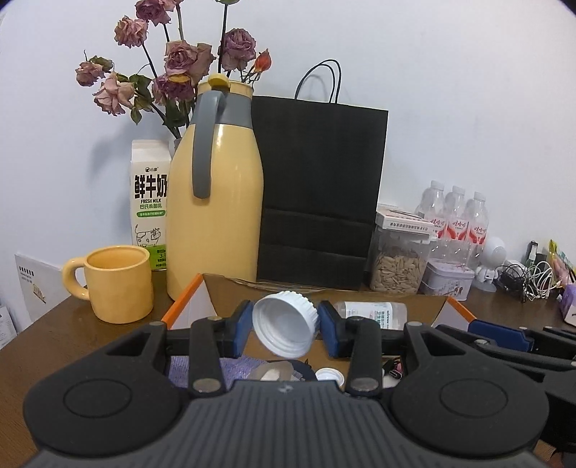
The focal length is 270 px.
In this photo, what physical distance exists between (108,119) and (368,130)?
0.63 meters

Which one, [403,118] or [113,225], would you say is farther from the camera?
[113,225]

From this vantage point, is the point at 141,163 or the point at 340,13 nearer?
the point at 141,163

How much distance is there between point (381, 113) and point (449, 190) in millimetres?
282

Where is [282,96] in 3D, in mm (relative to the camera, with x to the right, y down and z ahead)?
(-9, -304, 510)

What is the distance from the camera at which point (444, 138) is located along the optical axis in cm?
50.9

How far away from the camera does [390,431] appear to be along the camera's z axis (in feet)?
0.14

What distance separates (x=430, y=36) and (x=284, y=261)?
0.64m

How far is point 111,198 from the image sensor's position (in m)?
0.59

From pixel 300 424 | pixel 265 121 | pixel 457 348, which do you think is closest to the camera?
pixel 300 424

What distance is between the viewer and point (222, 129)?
12.29 inches

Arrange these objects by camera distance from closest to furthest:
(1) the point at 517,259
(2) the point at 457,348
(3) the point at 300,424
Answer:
(3) the point at 300,424 → (2) the point at 457,348 → (1) the point at 517,259

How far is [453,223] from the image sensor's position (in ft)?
1.67

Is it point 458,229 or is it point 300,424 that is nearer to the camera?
point 300,424

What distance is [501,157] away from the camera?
503 millimetres

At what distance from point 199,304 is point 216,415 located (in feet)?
0.81

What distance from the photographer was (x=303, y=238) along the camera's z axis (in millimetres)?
472

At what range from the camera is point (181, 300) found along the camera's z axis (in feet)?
0.79

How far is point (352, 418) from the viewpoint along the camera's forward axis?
47mm

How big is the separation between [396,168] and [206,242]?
433mm

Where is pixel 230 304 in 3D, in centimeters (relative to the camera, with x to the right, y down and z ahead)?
(-6.7, 7.7, 31.6)

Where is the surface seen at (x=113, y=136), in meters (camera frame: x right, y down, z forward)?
(-0.443, -0.267, 0.548)

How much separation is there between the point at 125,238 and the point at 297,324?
2.107ft
